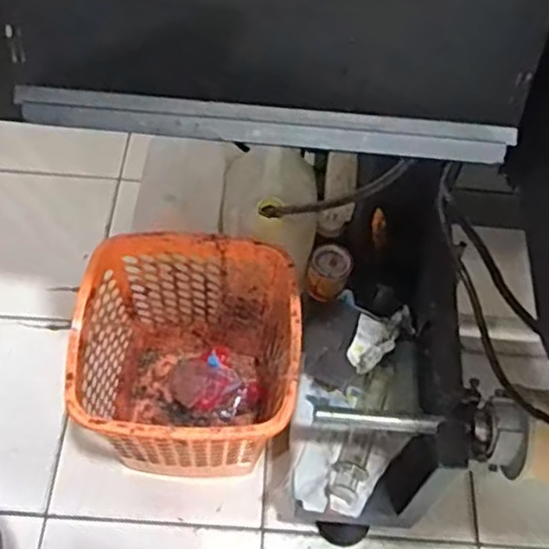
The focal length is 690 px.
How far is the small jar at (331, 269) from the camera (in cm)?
96.0
